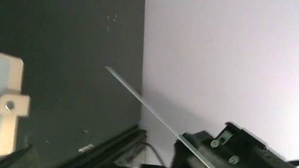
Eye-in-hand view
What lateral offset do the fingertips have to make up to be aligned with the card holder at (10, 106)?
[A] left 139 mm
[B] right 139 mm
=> [A] left 139 mm
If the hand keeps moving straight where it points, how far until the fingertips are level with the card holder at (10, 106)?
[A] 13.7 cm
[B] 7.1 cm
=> [A] 13.7 cm
